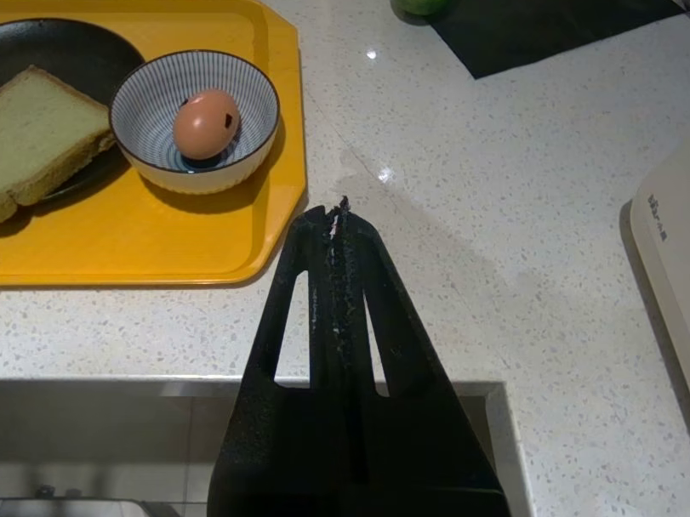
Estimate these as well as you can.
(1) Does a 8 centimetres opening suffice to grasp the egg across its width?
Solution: Yes
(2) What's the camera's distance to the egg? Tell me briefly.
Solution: 38.1 centimetres or so.
